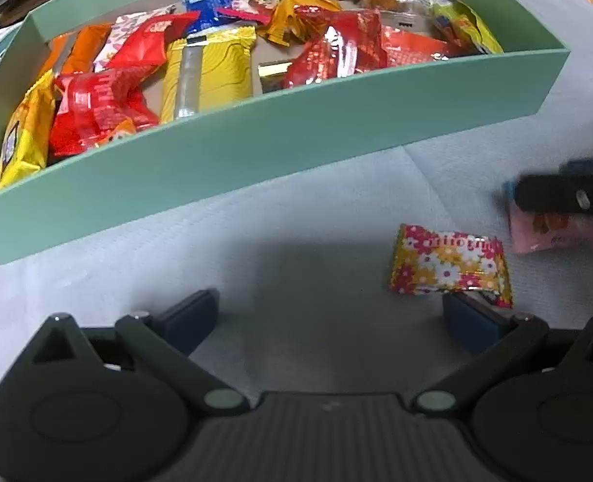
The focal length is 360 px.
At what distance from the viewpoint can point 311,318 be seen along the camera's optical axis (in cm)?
15.5

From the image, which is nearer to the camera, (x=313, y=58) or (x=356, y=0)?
(x=313, y=58)

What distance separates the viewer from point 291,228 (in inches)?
6.81

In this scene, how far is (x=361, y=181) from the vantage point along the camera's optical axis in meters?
0.180

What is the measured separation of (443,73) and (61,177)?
0.181 metres

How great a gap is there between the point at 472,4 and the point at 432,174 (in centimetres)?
16.0

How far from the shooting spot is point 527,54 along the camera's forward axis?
0.140 metres

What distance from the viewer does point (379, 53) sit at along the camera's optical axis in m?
0.176

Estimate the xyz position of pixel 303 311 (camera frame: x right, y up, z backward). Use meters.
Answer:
(0.003, -0.031, -0.156)

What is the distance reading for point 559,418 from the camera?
46mm

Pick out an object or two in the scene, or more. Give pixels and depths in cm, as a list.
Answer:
- mint-green box (277, 157): 17.0 cm
- pink candy packet (564, 230): 14.0 cm
- flowered yellow-and-red candy (449, 267): 15.1 cm

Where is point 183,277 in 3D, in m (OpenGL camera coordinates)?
(-0.054, -0.018, -0.167)

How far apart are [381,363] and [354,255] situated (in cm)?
5.1

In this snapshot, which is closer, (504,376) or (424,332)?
(504,376)

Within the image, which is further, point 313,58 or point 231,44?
point 231,44

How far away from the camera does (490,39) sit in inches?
6.34

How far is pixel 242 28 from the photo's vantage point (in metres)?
0.216

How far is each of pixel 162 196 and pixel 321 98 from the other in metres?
0.091
